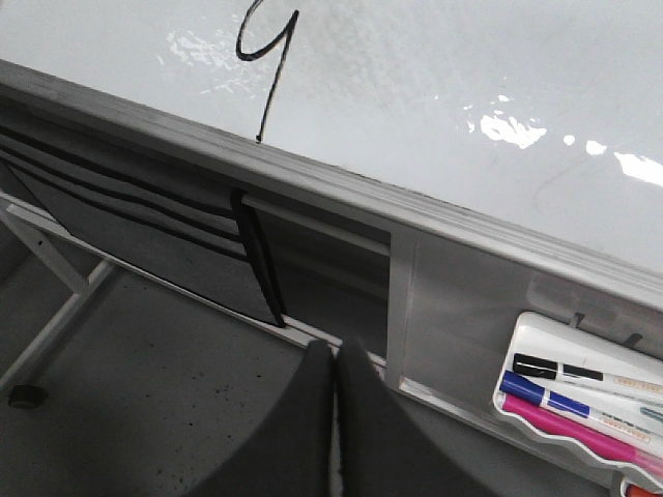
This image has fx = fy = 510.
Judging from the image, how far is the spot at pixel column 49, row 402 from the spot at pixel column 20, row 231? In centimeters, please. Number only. 42.0
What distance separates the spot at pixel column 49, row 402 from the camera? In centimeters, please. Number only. 113.2
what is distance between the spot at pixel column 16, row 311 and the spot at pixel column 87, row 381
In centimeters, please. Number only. 29.5
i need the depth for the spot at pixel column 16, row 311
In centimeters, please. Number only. 126.7
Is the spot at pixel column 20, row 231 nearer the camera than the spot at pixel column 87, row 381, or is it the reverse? spot at pixel column 20, row 231
